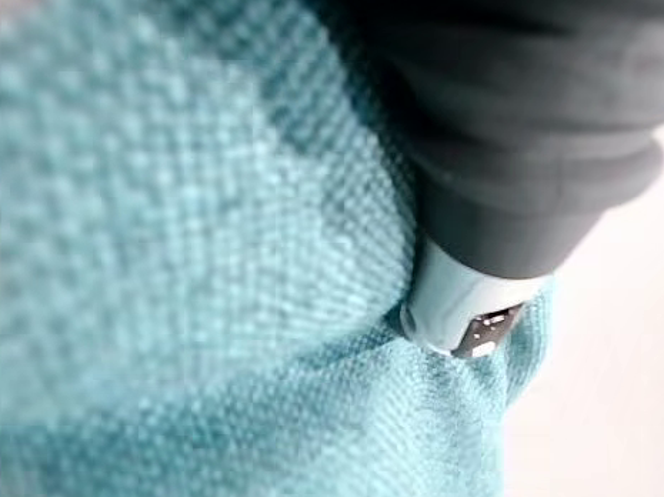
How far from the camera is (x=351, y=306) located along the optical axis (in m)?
0.082

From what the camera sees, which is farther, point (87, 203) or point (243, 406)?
point (243, 406)

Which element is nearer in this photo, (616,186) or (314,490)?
(616,186)

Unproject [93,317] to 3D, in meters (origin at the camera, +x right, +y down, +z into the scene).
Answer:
(-0.031, 0.009, 0.062)

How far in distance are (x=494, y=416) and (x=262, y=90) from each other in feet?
0.337

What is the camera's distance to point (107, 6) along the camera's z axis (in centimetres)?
5.3

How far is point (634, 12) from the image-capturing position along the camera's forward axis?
0.153 feet

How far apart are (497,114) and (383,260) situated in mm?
33

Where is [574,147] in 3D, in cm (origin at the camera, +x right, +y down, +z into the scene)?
(3.7, -1.6, 6.2)

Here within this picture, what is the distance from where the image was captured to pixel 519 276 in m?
0.075

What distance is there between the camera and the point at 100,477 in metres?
0.069

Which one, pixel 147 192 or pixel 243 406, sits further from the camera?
pixel 243 406

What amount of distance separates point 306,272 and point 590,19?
0.176 ft

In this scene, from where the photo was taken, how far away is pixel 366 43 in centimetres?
6.9

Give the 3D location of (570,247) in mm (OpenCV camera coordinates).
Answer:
(42, 0, 73)

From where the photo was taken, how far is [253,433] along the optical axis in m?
0.081

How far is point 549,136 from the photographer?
61mm

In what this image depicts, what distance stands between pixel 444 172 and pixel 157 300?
0.047 meters

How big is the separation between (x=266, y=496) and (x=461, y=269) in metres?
0.054

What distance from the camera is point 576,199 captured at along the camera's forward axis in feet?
0.213

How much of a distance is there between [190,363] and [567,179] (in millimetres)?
66
